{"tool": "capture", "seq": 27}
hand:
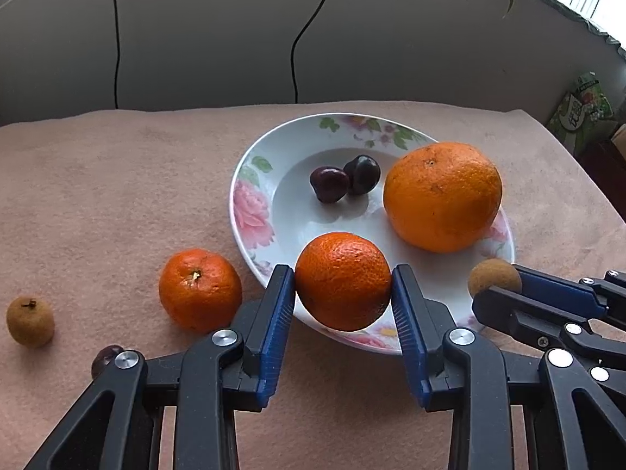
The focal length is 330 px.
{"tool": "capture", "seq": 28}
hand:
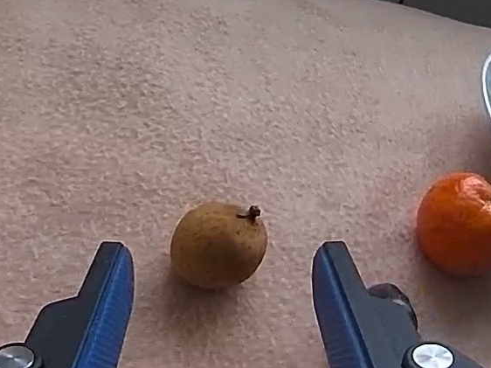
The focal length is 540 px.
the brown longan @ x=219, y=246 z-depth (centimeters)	15.2
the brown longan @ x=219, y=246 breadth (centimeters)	2.9
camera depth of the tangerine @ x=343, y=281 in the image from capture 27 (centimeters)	10.8
